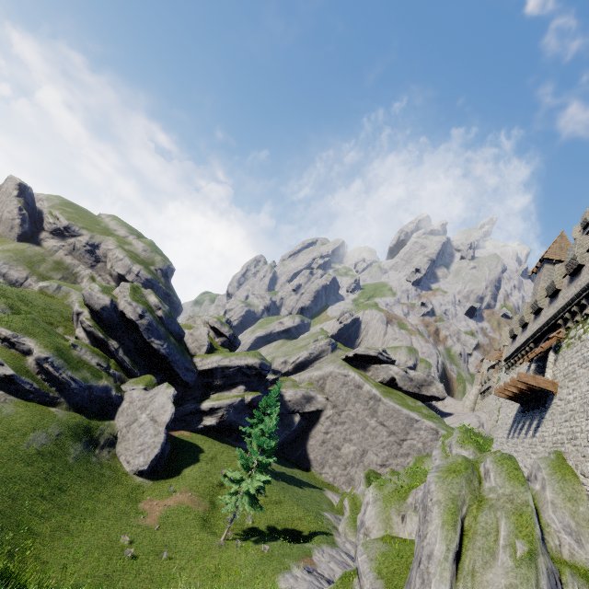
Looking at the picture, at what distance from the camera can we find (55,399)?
30.1 m

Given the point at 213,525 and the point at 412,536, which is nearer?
the point at 412,536

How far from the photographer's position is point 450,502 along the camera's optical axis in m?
10.3

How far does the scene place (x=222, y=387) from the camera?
43906 mm

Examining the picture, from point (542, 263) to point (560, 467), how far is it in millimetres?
33237

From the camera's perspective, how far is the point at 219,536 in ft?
82.6

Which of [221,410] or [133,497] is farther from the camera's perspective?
[221,410]

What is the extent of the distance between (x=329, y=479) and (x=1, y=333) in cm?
4600

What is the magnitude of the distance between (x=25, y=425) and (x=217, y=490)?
747 inches

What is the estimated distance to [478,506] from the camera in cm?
1041

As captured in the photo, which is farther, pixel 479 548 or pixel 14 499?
pixel 14 499

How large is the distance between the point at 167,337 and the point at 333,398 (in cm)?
2980

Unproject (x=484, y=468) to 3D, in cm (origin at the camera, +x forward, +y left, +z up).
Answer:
(1243, -802, -736)

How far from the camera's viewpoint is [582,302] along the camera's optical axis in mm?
15250

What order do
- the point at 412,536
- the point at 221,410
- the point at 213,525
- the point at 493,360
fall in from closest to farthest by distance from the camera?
the point at 412,536, the point at 213,525, the point at 221,410, the point at 493,360

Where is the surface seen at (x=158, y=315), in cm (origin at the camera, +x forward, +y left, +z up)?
(4094, 1887, -288)

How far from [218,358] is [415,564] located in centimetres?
3630

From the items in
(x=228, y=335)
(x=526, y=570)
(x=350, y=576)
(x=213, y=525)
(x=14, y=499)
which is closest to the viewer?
(x=526, y=570)

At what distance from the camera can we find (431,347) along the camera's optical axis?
7631cm

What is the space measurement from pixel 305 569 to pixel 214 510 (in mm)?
12356

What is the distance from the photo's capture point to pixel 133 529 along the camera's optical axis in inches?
915

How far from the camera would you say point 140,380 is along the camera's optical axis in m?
37.8

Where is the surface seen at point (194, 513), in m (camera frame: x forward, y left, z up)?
(27.22, 9.23, -20.20)
